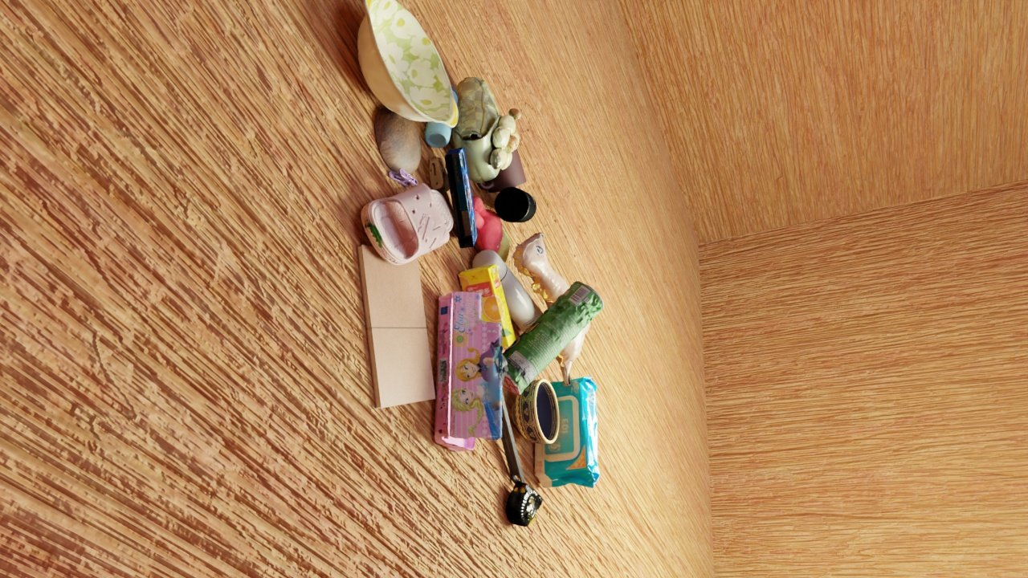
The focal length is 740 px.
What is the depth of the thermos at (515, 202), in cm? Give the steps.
Edge pixels: (494, 204), (536, 204)
True span parallel to the image plane: about 7.9 cm
Span in the image = 536 - 494 = 42 px
Distance = focal length * true span / span in the image = 740 * 7.9 / 42 = 139.2 cm
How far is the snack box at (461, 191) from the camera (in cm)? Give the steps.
Edge pixels: (455, 148), (469, 247)
True span parallel to the image plane: about 16.0 cm
Span in the image = sqrt((469 - 455)^2 + (247 - 148)^2) = 100 px
Distance = focal length * true span / span in the image = 740 * 16.0 / 100 = 118.4 cm
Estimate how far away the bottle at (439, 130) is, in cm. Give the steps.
Edge pixels: (451, 88), (441, 148)
True span parallel to the image plane: about 9.8 cm
Span in the image = sqrt((451 - 441)^2 + (148 - 88)^2) = 61 px
Distance = focal length * true span / span in the image = 740 * 9.8 / 61 = 118.9 cm
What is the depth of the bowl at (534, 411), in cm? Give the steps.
Edge pixels: (538, 379), (538, 443)
True span parallel to the image plane: about 11.4 cm
Span in the image = 443 - 379 = 64 px
Distance = focal length * true span / span in the image = 740 * 11.4 / 64 = 131.8 cm
